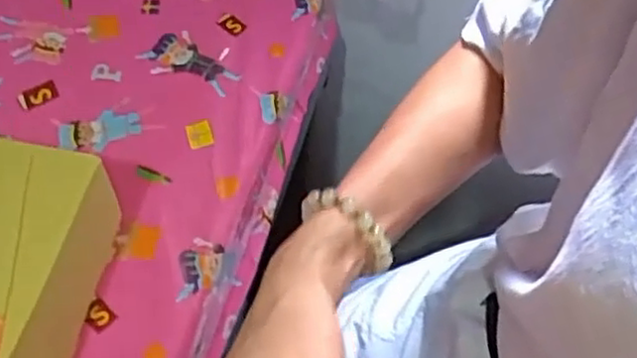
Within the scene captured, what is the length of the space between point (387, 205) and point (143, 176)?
0.649ft

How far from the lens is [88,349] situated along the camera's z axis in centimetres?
44.1

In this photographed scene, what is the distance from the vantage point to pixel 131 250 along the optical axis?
47.3 cm

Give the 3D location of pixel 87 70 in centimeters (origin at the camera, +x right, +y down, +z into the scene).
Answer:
(-17.6, -8.3, 54.0)

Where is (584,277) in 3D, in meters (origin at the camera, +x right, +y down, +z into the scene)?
(0.095, 0.035, 0.257)

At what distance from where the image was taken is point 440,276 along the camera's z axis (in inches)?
22.83

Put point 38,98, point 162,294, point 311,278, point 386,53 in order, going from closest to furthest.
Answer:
point 311,278 → point 162,294 → point 38,98 → point 386,53

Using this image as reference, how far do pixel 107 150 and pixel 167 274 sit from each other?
0.343 feet

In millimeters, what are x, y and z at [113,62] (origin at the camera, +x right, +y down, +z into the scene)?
(-158, -90, 544)

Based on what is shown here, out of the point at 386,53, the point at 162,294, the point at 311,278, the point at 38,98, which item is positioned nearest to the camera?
the point at 311,278

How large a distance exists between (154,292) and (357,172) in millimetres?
167

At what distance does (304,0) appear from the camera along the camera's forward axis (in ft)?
1.896

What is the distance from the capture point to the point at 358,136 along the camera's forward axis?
0.837 m

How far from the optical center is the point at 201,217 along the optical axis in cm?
48.4

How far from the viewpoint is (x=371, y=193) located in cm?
37.1

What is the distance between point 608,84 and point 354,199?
0.133 meters

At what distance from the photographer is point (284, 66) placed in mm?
563

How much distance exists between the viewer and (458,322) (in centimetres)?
48.5

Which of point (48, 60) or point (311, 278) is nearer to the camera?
point (311, 278)

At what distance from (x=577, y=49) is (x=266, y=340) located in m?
0.197

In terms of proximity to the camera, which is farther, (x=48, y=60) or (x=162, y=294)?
(x=48, y=60)

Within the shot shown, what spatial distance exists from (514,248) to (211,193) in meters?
0.203
